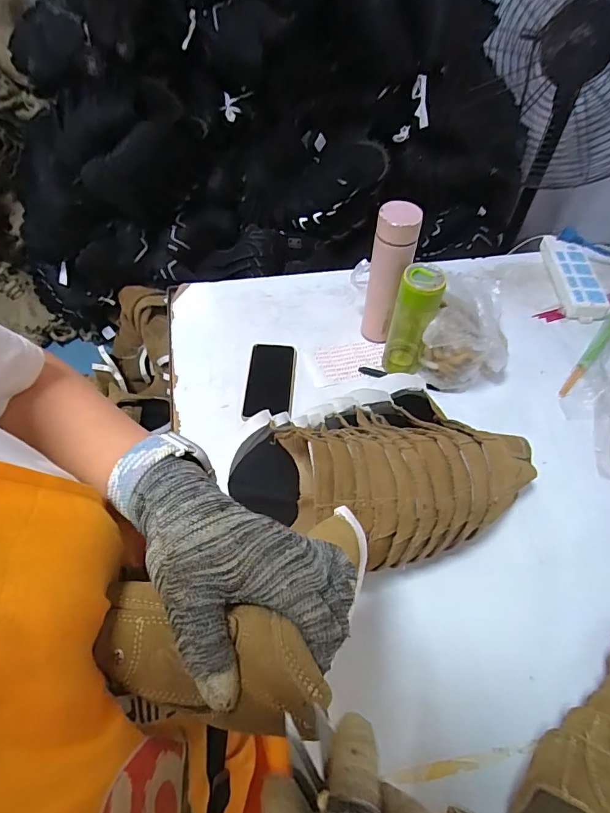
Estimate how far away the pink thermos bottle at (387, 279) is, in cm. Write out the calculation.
Opposite edges: (402, 200), (378, 343)
True span across the view ≈ 24.1 cm
Span in the image = √((402 - 378)² + (343 - 200)²) = 145 px
Focal length ≈ 440 px
Depth = focal length × true span / span in the image = 440 × 24.1 / 145 = 73.1 cm
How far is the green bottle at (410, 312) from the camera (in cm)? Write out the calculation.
Opposite edges: (428, 265), (398, 372)
True span across the view ≈ 18.0 cm
Span in the image = √((428 - 398)² + (372 - 265)²) = 111 px
Depth = focal length × true span / span in the image = 440 × 18.0 / 111 = 71.4 cm
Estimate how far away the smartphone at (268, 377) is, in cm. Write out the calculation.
Opposite edges: (281, 345), (272, 415)
True span across the view ≈ 12.2 cm
Span in the image = √((281 - 272)² + (415 - 345)²) = 71 px
Depth = focal length × true span / span in the image = 440 × 12.2 / 71 = 75.6 cm
